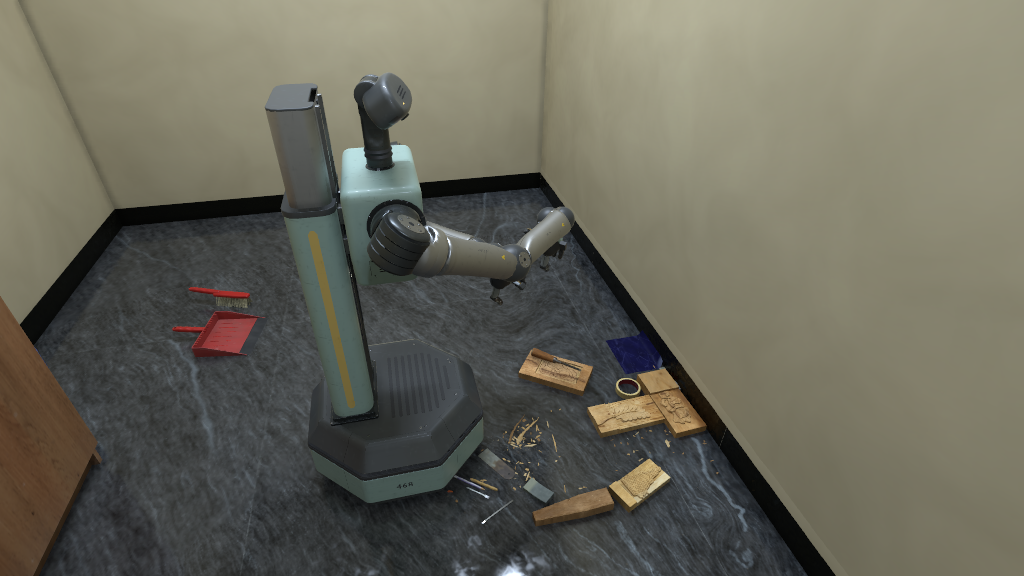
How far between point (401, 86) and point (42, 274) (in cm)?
214.8

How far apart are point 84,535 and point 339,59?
2.35 meters

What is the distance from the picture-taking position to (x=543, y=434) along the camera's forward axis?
6.047 ft

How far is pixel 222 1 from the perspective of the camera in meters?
2.56

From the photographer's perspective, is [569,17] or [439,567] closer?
[439,567]

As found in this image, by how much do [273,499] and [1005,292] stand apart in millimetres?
1845

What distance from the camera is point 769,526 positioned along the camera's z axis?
5.155ft

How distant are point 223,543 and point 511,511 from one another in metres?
0.83

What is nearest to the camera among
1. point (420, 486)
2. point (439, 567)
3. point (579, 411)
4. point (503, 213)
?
point (439, 567)

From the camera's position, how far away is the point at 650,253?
2.12 meters

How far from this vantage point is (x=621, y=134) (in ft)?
7.34

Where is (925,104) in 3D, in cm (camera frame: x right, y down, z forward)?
(76.6, -34.0, 98.0)

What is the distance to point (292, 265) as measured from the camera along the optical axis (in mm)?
2719

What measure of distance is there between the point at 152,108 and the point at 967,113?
3288mm

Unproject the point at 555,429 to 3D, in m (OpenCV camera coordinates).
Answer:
(0.153, 0.498, 1.862)

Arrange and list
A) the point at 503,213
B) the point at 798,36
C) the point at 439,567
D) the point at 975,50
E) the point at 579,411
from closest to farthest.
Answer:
the point at 975,50, the point at 798,36, the point at 439,567, the point at 579,411, the point at 503,213

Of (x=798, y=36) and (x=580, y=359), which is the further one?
(x=580, y=359)

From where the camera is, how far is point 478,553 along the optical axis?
1.50 m

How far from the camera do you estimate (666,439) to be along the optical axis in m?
1.83

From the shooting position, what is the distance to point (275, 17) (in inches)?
104.47

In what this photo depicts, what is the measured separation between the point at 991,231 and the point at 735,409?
933mm

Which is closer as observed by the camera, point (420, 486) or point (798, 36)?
point (798, 36)

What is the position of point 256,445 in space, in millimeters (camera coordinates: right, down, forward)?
(-866, 534, 1791)
